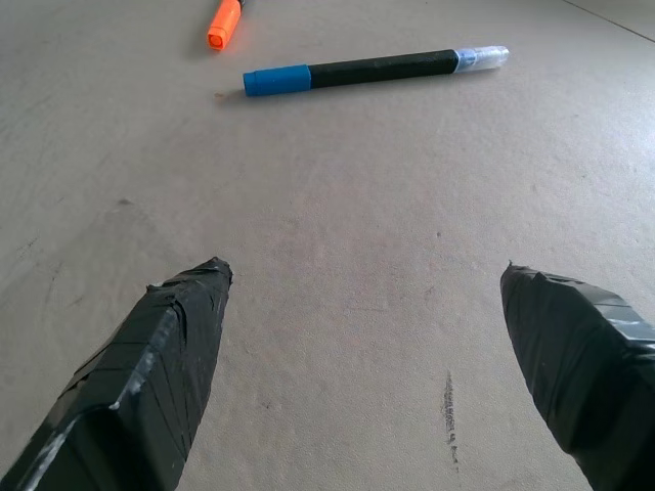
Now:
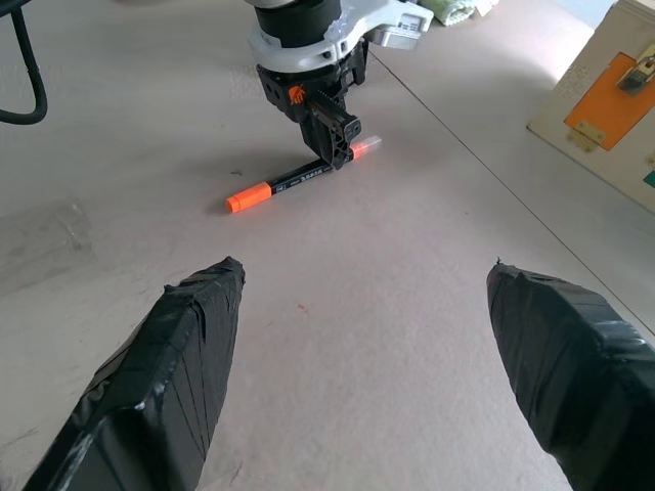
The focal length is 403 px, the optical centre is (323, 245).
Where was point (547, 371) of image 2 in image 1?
on the gripper
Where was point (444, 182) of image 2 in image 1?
out of view
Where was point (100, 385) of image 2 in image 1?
on the gripper
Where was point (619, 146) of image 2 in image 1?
out of view
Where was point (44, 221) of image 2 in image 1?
out of view
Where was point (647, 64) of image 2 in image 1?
out of view
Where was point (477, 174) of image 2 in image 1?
out of view
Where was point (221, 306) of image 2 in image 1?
on the gripper
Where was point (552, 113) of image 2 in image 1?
out of view
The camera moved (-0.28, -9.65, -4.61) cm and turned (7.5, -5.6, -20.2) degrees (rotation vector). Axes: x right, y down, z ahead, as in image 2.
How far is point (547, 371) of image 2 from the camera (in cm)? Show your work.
Match in image 1: it moves with the camera, so can't triangulate
Depth by eye ≈ 7.2 cm
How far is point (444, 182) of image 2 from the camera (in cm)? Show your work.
Match in image 1: out of view, so can't triangulate
Depth by eye ≈ 31.9 cm
